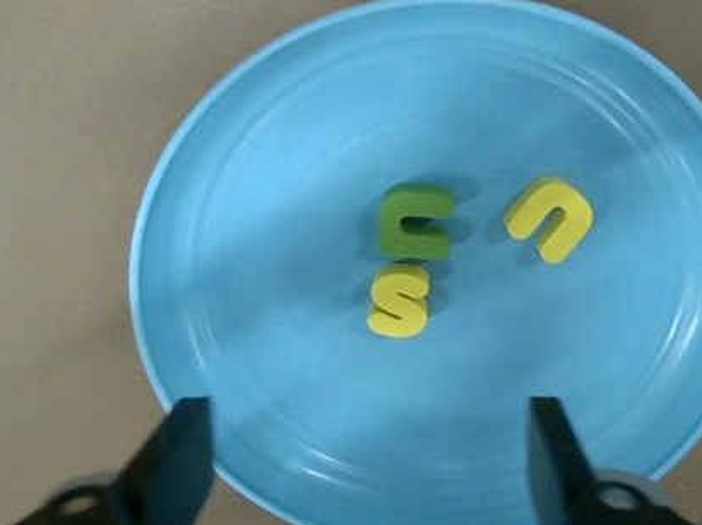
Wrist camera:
Q1. Work out how the tool tip must move in its own frame to touch the blue plate @ (370, 438). [cm]
A1. Left: 0.5 centimeters, then down: 4.0 centimeters, then forward: 7.0 centimeters

